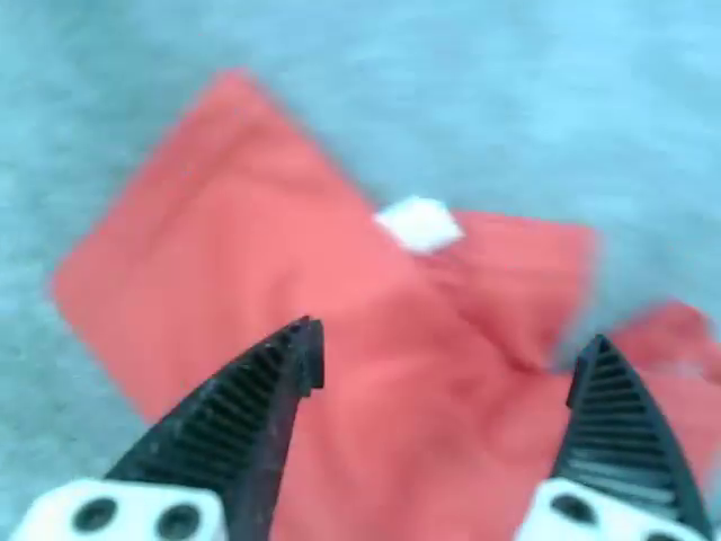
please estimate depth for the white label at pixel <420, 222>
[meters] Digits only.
0.175
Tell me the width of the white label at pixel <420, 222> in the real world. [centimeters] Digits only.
2.1
